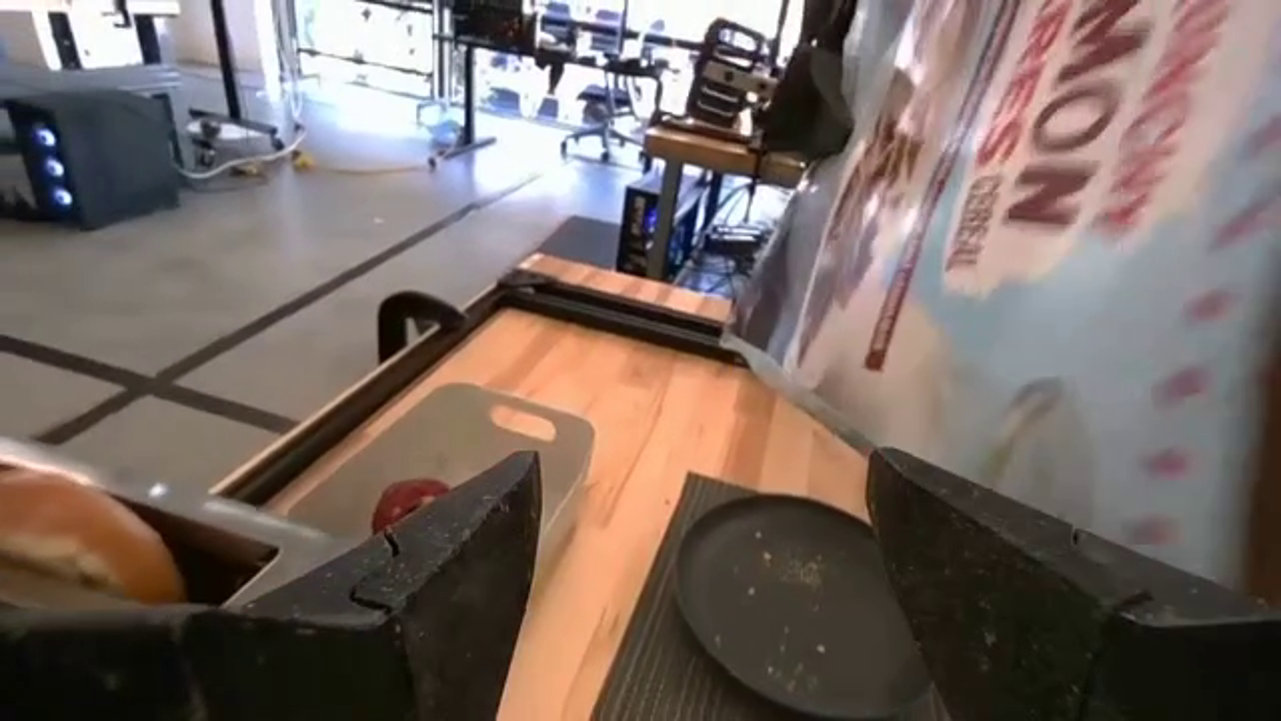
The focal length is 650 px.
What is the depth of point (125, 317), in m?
2.26
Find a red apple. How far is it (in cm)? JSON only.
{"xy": [407, 493], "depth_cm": 41.4}
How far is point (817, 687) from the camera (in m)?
0.42
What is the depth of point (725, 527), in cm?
51.9
